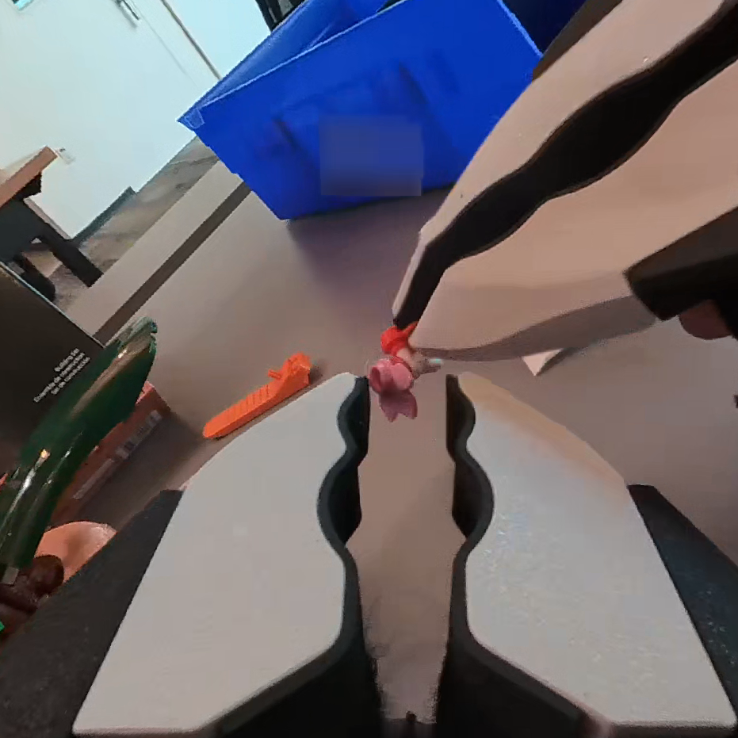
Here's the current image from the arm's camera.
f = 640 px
For this image, determine the depth of the spot at pixel (440,606). No need to be exact. Somewhere near 20 cm.
Judging from the image, how far is the spot at pixel (440,606) from the spot at pixel (676,730)? No need to be exact. Roughly 15 cm in a straight line.
I want to know how far the spot at pixel (376,728) is from the camera. No need to be exact. I'd say 18 cm.
Depth of the spot at pixel (227,201) from the viewer? No need to be exact. That's 68 cm.
I want to know how far the spot at pixel (676,730) is from the camera. No need to be exact. Somewhere near 6 cm.
Of the spot at pixel (144,540) and the spot at pixel (175,134), which lies nearer to the camera? The spot at pixel (144,540) is nearer the lens.
How far is the spot at pixel (452,292) from me, looking through this camera? No need to be exact. I'd estimate 13 cm.
Estimate the true distance between the spot at pixel (227,201) and the spot at pixel (376,728). No need to be exact. It's about 59 cm.
